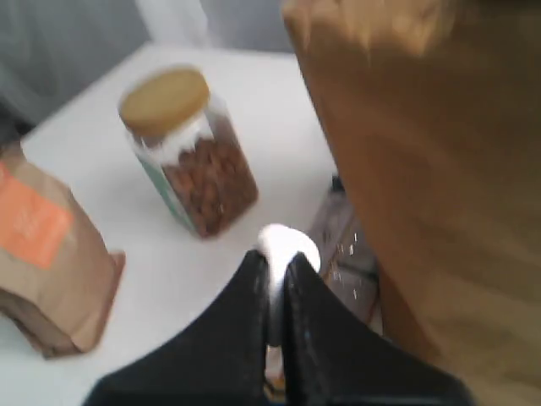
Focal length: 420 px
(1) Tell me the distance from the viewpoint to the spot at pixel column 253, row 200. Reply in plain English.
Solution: It's roughly 0.528 meters from the lens.
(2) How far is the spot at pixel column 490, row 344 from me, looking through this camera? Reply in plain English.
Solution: It's about 0.259 meters away.
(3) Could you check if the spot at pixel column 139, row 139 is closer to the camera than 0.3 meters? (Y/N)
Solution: N.
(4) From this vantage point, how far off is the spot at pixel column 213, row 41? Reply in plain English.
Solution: Roughly 1.119 meters.
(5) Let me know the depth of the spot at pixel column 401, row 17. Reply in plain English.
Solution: Close to 0.183 meters.
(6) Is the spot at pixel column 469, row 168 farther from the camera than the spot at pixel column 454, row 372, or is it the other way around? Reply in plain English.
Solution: It would be the spot at pixel column 454, row 372.
